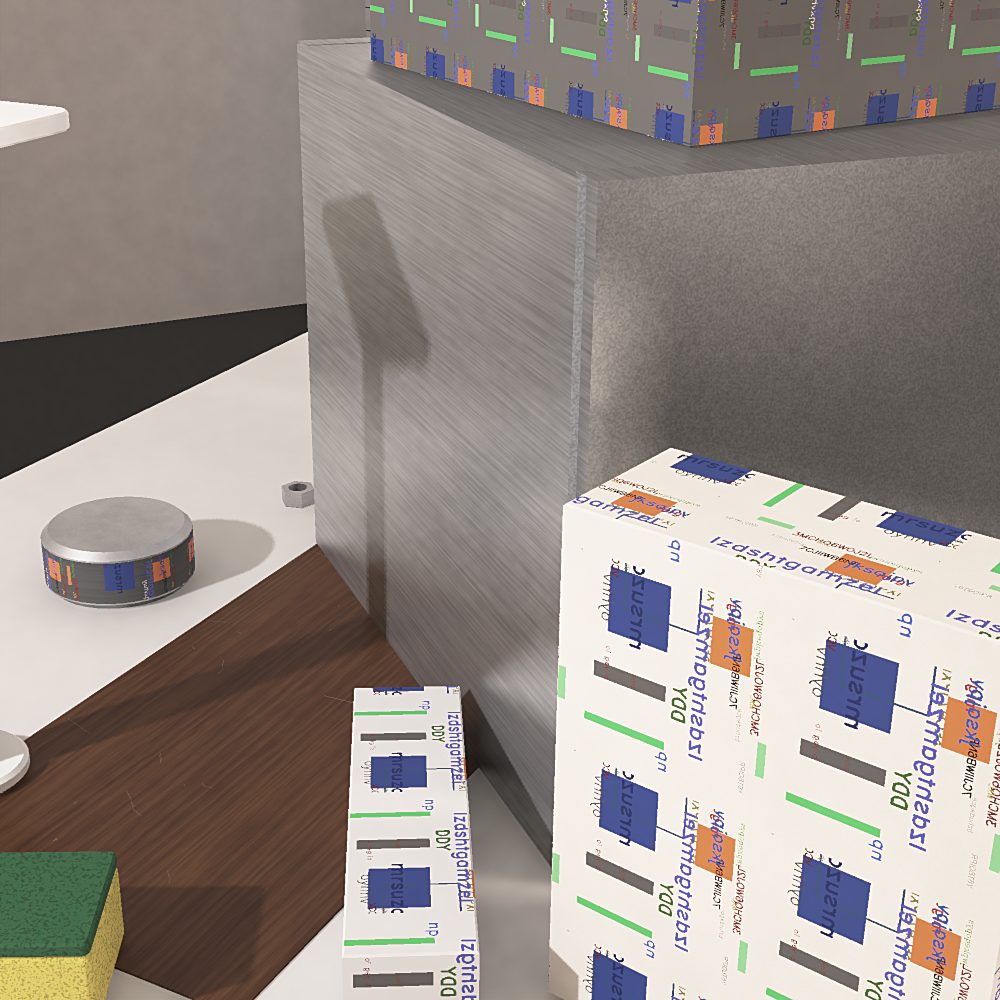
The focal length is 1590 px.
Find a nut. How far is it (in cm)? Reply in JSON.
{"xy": [298, 494], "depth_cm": 101.7}
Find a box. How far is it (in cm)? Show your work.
Position in the image: (409, 850)
Endpoints: (347, 843), (470, 843)
Apparent size = 470 − 347 = 123 px
True size ≈ 4.8 cm
Distance from the camera = focal length × true size ÷ apparent size = 1590 × 4.8 ÷ 123 = 62.0 cm
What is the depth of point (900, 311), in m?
0.62
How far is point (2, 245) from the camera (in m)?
3.72
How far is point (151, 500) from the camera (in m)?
0.94
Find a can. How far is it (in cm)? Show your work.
Position in the image: (118, 552)
Endpoints: (43, 558), (193, 546)
Apparent size = √((193 − 43)² + (558 − 546)²) = 150 px
True size ≈ 8.2 cm
Distance from the camera = focal length × true size ÷ apparent size = 1590 × 8.2 ÷ 150 = 86.9 cm
